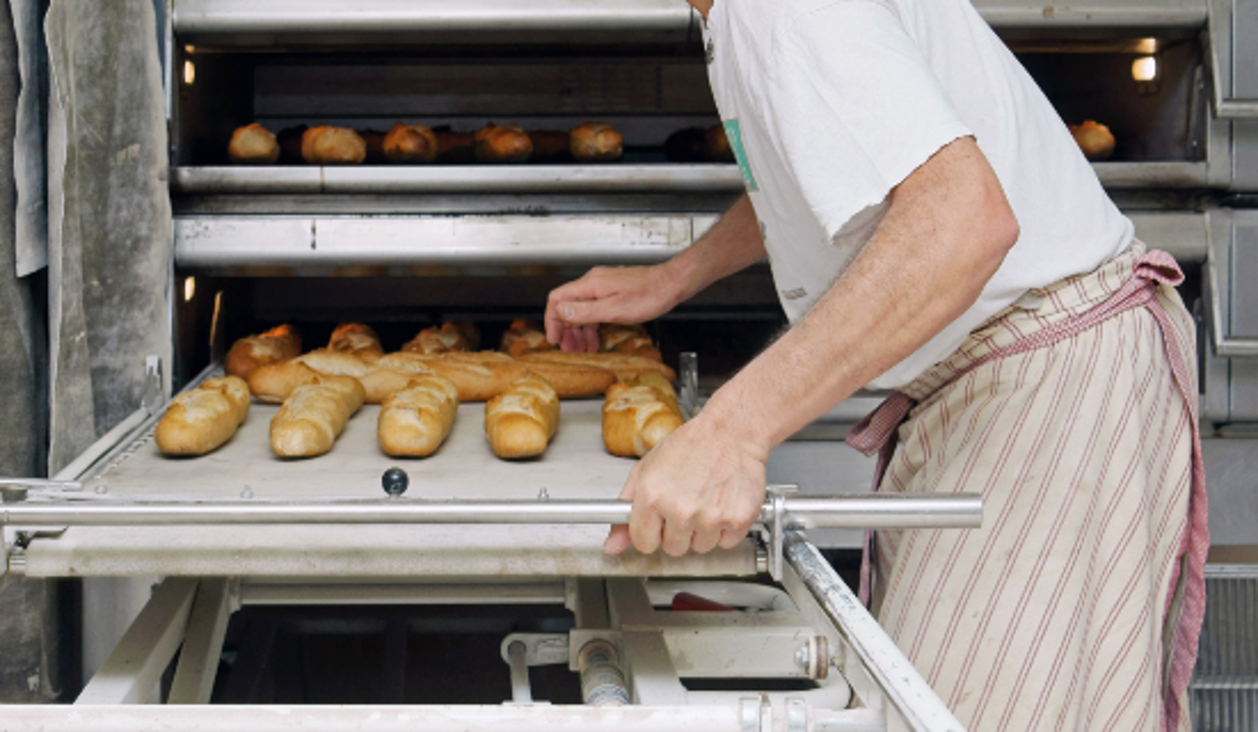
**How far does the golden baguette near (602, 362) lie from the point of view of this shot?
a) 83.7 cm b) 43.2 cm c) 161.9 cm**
c

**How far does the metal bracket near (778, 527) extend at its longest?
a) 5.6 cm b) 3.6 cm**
a

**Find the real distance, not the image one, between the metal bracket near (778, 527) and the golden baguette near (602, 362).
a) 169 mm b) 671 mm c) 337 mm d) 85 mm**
b

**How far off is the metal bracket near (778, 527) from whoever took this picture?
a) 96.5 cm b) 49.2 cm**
a

